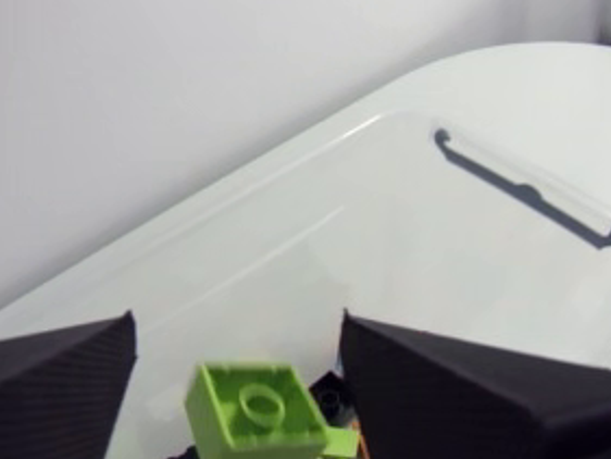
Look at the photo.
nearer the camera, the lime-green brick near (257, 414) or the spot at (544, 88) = the lime-green brick near (257, 414)
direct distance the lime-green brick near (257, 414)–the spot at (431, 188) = 196mm
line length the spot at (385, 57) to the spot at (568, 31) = 775mm
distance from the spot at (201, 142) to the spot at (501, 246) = 352mm
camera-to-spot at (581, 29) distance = 1153mm
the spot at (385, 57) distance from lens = 660mm
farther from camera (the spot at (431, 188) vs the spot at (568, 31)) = the spot at (568, 31)
